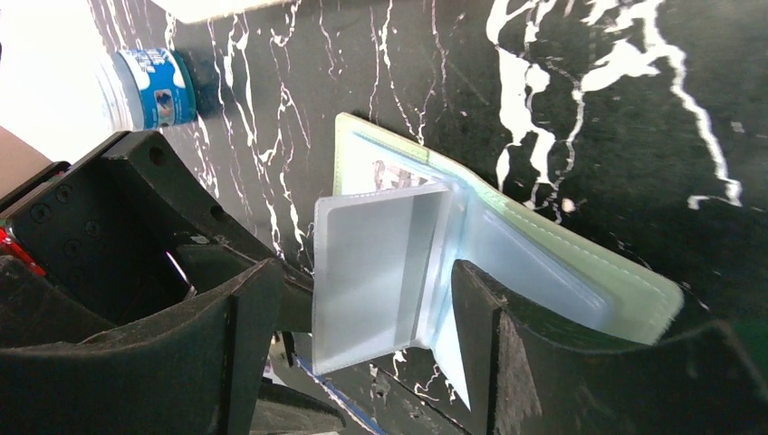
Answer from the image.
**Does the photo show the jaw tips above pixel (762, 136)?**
no

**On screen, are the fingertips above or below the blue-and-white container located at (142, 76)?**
below

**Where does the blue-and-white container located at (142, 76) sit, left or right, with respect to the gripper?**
left

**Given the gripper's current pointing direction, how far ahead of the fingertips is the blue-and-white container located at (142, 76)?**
about 0.202 metres

